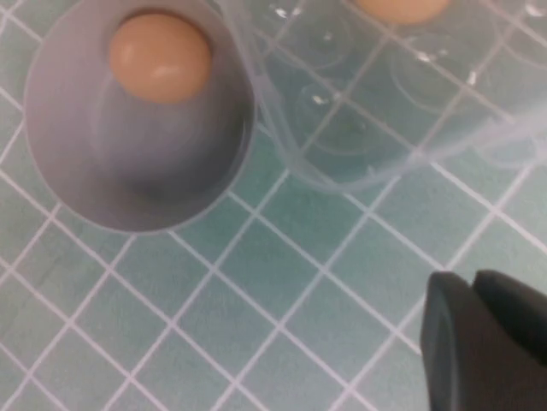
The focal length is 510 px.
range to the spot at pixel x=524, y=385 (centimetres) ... 7.1
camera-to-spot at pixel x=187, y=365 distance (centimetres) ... 29.2
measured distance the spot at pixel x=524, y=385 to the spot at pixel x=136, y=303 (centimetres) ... 25.4
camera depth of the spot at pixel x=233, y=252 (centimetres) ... 28.8
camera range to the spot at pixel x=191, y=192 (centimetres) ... 28.8
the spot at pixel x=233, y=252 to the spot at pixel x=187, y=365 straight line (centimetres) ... 6.9
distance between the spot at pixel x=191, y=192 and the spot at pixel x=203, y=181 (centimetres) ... 0.9
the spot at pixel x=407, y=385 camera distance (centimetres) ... 26.9
